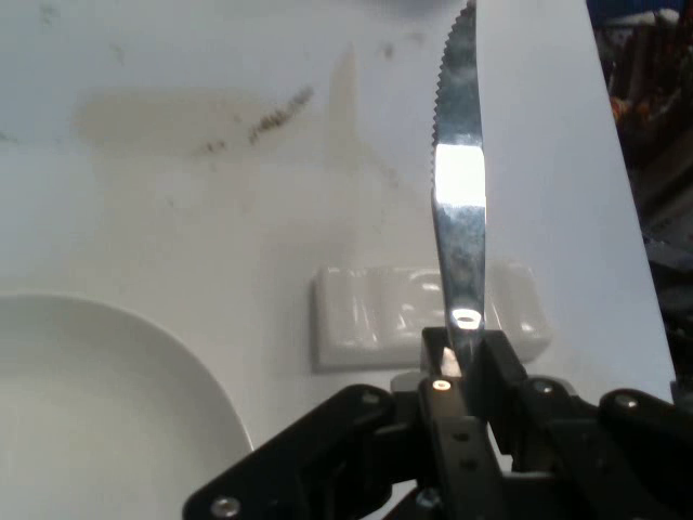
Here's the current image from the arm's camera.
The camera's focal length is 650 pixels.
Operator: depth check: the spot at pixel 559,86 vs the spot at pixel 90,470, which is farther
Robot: Probably the spot at pixel 559,86.
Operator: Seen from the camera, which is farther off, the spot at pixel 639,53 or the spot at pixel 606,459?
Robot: I'd go with the spot at pixel 639,53.
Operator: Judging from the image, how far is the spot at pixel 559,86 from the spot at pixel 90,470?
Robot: They're about 11.9 inches apart.
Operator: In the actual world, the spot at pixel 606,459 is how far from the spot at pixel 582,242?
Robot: Estimated: 9.3 inches.
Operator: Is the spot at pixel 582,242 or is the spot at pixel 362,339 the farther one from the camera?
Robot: The spot at pixel 582,242 is more distant.
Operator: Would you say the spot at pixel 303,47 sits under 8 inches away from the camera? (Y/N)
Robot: N
